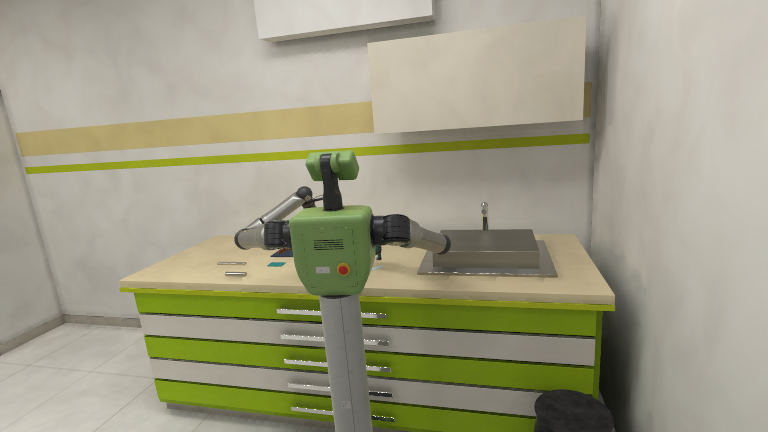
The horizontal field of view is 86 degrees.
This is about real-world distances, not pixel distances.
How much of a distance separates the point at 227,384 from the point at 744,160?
95.02 inches

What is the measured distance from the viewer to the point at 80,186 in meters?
3.47

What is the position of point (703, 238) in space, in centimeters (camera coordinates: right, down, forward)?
(92.3, 6.5, 119.9)

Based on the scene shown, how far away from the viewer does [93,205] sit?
3485 mm

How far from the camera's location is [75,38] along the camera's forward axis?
3131mm

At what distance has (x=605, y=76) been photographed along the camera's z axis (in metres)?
2.20

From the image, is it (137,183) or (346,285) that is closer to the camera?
(346,285)

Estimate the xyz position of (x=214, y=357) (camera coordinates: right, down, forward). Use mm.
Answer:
(-928, 774, 2273)

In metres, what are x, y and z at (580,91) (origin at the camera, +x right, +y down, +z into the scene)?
(1.000, -0.633, 2.113)

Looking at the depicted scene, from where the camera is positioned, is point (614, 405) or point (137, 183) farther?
point (137, 183)

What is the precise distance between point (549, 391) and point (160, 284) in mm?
1979

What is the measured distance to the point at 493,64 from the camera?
7.154 ft

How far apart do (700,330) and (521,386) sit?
0.84 m

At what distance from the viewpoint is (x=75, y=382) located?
291.9cm

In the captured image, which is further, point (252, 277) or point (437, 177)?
point (437, 177)

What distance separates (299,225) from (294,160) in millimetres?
1592

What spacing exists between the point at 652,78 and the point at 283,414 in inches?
93.03

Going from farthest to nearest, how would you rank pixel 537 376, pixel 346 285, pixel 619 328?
pixel 619 328, pixel 537 376, pixel 346 285

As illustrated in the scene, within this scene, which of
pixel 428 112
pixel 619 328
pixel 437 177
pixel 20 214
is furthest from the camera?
pixel 20 214

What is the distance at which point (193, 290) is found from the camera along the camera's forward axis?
7.088 ft

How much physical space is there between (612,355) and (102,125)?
384.9 cm

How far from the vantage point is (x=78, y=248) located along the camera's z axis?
3645mm

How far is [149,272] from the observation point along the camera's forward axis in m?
2.37
